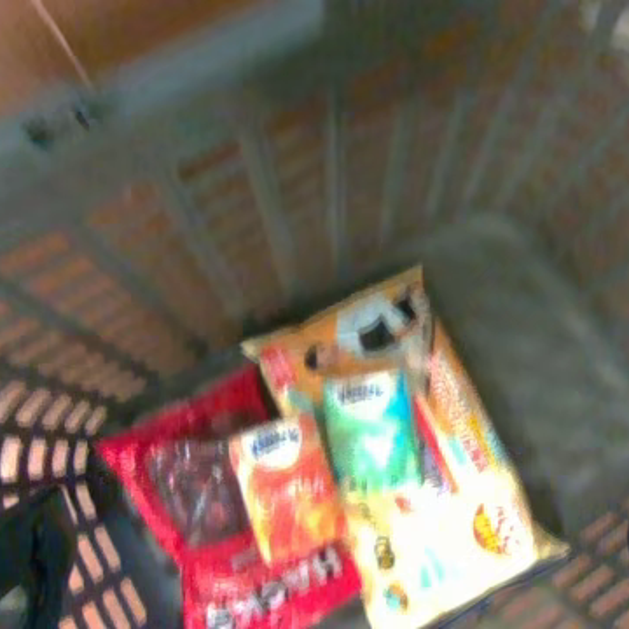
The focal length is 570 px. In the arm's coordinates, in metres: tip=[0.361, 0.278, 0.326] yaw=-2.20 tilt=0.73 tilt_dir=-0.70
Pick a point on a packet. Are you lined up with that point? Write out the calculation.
Packet: pixel (278, 456)
Where the gripper would land if it went straight down: (330, 484)
Error right in the picture: about -0.032 m
Error up in the picture: about 0.016 m
Picture right, in the arm's axes = (cos(yaw), sin(yaw)) = (cos(-2.20), sin(-2.20)) = (-0.589, -0.808)
Picture up, in the arm's axes = (-sin(yaw), cos(yaw)) = (0.808, -0.589)
Move = error right * picture right + error up * picture up = -0.032 * (-0.589, -0.808) + 0.016 * (0.808, -0.589) = (0.032, 0.016) m
Goal = tip + move = (0.361, 0.278) + (0.032, 0.016) = (0.393, 0.294) m
Distance to move = sqrt(0.032^2 + 0.016^2) = 0.036 m
Lined up (within 0.02 m)? 0.036 >= 0.02, so no
